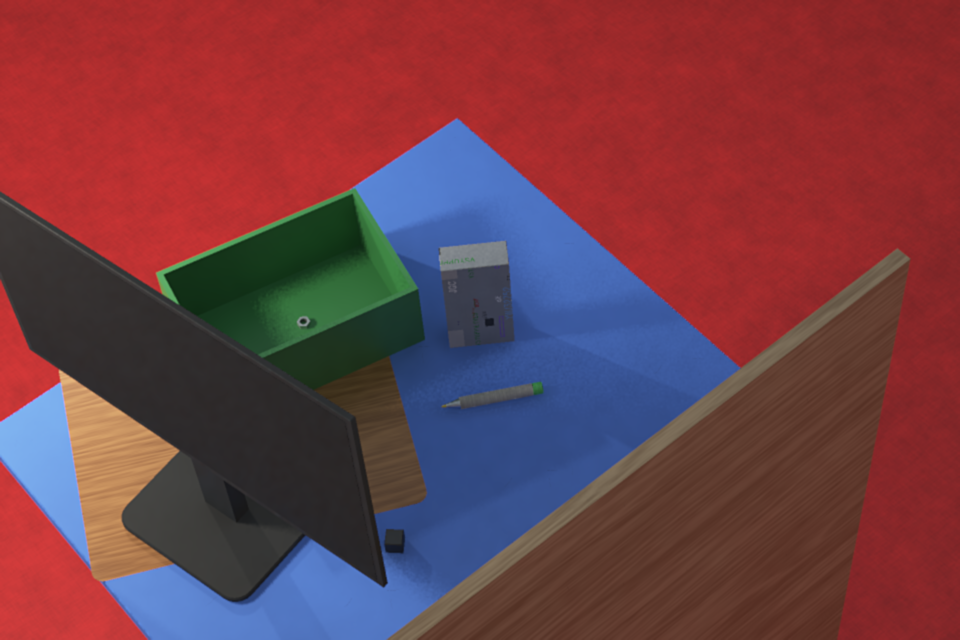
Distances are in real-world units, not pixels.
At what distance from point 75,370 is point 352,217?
475mm

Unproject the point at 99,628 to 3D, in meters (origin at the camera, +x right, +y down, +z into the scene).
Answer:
(-0.652, 0.529, 3.504)

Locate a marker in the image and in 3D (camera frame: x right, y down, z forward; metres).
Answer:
(496, 396), at (0.022, 0.103, 2.755)

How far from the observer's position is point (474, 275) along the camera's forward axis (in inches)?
105.98

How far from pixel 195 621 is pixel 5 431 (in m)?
0.41

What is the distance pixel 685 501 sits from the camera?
2307 mm

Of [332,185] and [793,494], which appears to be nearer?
[793,494]

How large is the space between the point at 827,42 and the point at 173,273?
1.87 meters

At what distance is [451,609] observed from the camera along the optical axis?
207.4 cm

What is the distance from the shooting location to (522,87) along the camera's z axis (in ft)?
13.66

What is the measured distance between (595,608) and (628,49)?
6.838ft

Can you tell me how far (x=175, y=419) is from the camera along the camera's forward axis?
2.50 m

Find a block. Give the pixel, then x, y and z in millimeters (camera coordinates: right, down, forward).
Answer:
[394,541], at (-110, 285, 2625)

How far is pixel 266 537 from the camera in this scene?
265.4 centimetres

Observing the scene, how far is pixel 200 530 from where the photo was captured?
2.67 meters

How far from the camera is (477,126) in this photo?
411.1 cm

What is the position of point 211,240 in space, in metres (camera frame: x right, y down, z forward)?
(-0.523, -0.155, 3.980)

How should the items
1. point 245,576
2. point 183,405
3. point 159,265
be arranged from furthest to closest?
point 159,265, point 245,576, point 183,405

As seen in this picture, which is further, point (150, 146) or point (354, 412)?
point (150, 146)
